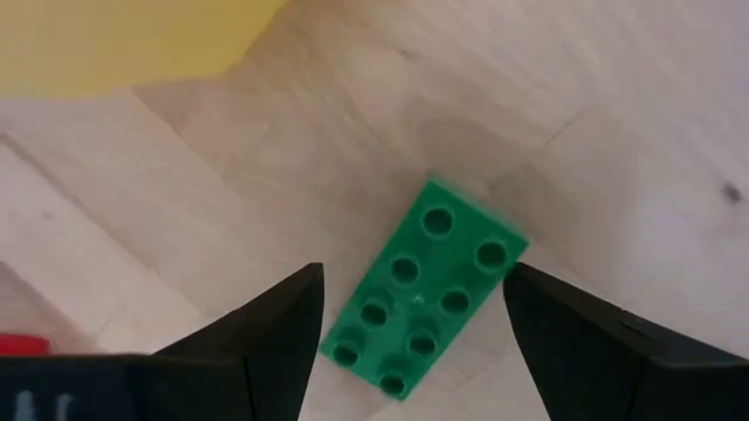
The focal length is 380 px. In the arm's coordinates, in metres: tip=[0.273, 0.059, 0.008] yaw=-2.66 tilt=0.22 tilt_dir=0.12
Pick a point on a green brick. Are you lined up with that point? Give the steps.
Green brick: at (423, 301)
Spot straight below the gripper: (412, 276)
Offset right in the image: about 0.004 m
Offset up in the image: about -0.005 m
Image right, in the arm's axes = (cos(yaw), sin(yaw)) = (cos(-2.66), sin(-2.66)) = (-0.886, -0.463)
Image up, in the arm's axes = (-sin(yaw), cos(yaw)) = (0.463, -0.886)
Move = offset right * image right + offset up * image up = 0.004 * (-0.886, -0.463) + (-0.005) * (0.463, -0.886) = (-0.006, 0.003) m
Target = tip + move = (0.273, 0.059) + (-0.006, 0.003) = (0.267, 0.062) m
Distance to move = sqrt((-0.006)^2 + 0.003^2) = 0.007 m
Lined up (within 0.02 m)? 0.007 < 0.02, so yes
